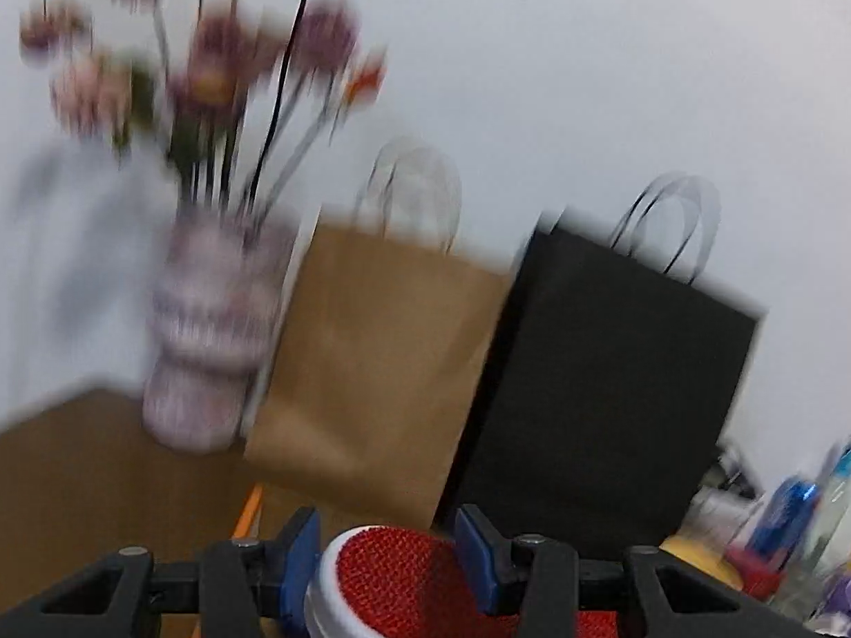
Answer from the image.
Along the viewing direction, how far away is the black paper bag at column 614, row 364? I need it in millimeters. 447 mm
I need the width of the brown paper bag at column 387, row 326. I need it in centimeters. 20.3 cm
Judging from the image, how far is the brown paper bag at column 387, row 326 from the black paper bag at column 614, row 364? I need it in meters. 0.219 m
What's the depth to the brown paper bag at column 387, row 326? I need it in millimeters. 494 mm
